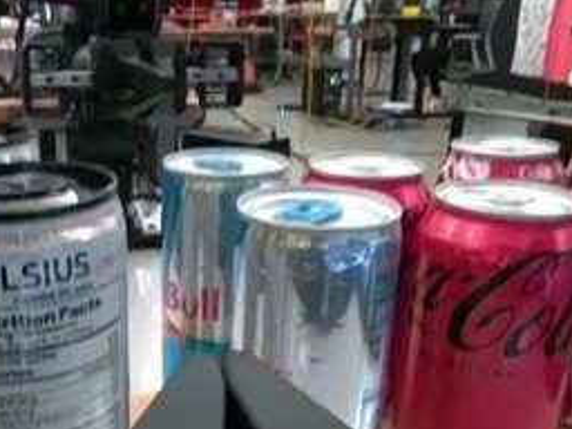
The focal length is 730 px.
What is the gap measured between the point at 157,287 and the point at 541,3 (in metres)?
5.14

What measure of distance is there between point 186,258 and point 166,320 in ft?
0.11

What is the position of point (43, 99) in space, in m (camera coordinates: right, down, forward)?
(-0.193, -0.093, 0.567)

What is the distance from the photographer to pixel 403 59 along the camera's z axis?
216.74 inches

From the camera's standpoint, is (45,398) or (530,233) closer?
(45,398)

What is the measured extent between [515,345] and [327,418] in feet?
0.73

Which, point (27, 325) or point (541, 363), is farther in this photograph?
point (541, 363)

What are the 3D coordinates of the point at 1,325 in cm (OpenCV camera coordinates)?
(-5.9, 2.3, 14.2)

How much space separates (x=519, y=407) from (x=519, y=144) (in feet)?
0.55

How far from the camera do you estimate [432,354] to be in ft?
0.99

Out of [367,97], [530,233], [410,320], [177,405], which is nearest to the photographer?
[177,405]

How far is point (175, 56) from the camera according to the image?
0.56 m

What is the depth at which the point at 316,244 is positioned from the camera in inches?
8.74

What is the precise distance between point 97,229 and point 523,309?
7.39 inches

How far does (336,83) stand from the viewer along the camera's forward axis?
5.62m

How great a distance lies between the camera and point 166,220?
0.987 feet

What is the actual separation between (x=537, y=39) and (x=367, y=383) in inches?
213.95

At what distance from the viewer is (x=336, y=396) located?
23.4cm

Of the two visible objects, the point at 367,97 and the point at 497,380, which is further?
the point at 367,97

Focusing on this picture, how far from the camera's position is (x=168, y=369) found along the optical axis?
0.32 meters

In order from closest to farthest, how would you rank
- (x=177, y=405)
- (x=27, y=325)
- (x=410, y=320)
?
(x=177, y=405) → (x=27, y=325) → (x=410, y=320)

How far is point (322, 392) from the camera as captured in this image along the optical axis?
0.23 meters

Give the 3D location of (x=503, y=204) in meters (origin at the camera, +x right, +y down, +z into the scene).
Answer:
(0.079, -0.003, 0.295)
